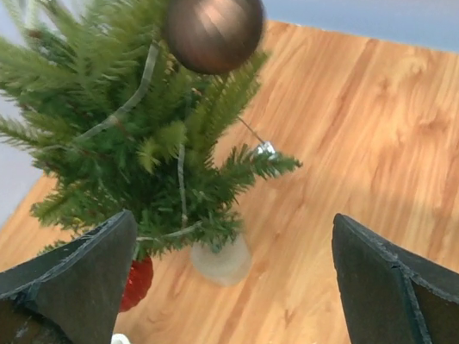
Q1. quick one: gripper goes right, does it move toward the tree? (yes/no)
A1. No.

Q2. Hey, in this wrist-cam shot, is the brown faceted ball down or up from the tree?
A2. Up.

Q3. Pretend the robot grabs the tree and brings it to the brown faceted ball. Does the gripper carry it left or right in the frame?
A3. Right.

